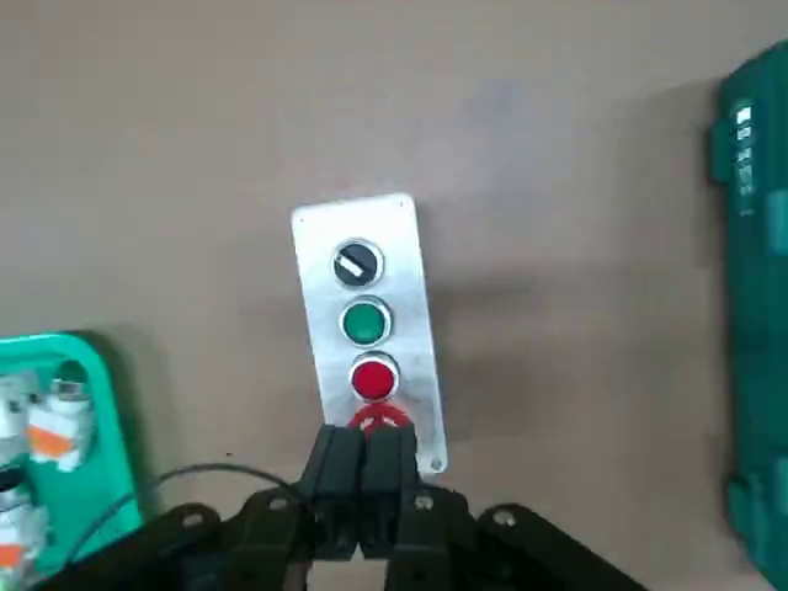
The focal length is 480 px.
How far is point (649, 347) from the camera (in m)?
0.336
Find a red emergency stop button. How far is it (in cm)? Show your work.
Pixel: (373, 372)
Opposite edges: (374, 352), (374, 402)
Size in the image = 402 - 352 = 50 px
Real size: about 2.9 cm
Depth = focal length * real size / size in the image = 480 * 2.9 / 50 = 27.8 cm
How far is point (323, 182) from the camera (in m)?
0.334
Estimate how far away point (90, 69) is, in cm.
33.3
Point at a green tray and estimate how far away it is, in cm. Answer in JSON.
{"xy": [102, 479], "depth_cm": 38.5}
